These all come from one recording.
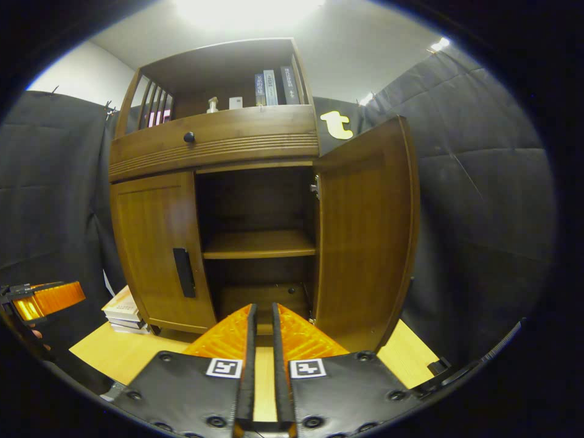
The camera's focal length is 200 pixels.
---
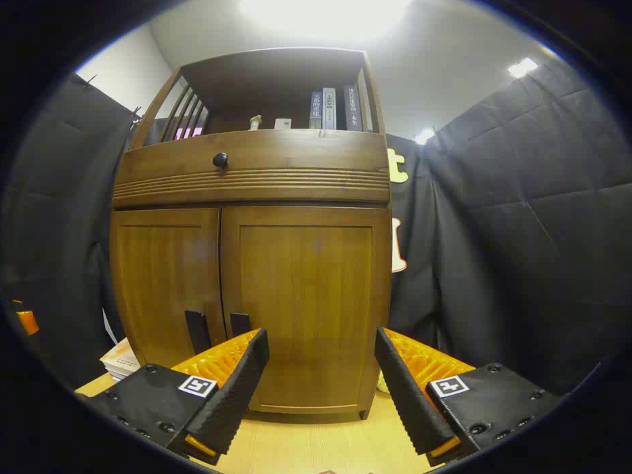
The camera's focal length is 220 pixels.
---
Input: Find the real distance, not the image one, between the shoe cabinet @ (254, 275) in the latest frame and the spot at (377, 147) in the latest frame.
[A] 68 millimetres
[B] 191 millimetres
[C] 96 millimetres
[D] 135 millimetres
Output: [C]
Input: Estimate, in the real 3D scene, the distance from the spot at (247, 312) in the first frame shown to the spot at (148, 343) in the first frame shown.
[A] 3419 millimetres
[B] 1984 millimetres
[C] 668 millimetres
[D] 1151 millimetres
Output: [C]
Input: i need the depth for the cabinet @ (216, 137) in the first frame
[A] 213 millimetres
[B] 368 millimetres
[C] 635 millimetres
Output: [B]
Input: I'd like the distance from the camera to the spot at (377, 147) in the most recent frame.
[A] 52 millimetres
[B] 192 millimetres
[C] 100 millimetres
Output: [C]
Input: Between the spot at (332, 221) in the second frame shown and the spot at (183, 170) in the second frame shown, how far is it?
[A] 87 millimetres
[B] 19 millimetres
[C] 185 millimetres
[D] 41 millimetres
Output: [A]
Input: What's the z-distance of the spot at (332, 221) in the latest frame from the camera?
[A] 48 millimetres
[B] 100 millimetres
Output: [B]
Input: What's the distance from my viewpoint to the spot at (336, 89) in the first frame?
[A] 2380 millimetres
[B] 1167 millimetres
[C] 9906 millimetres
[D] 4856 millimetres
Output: [B]
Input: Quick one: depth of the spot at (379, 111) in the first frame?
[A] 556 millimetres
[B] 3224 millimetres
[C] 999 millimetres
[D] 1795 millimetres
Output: [C]
